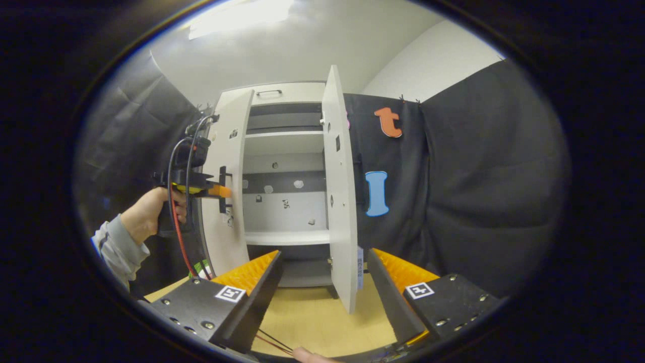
Which is farther out, the shoe cabinet at pixel x=282, y=151 or pixel x=222, y=165? Reply in plain English. -> The farther one is the shoe cabinet at pixel x=282, y=151.
How far off is pixel x=215, y=152 from whoever took this picture in mm? Reply in plain English. -> The camera is 471 mm from pixel x=215, y=152.
Report the depth value at pixel x=435, y=271. In mm, please. Reply in plain English. -> 825 mm, roughly.
i need the depth for pixel x=453, y=177
In mm, please. Reply in plain English. -> Roughly 751 mm.
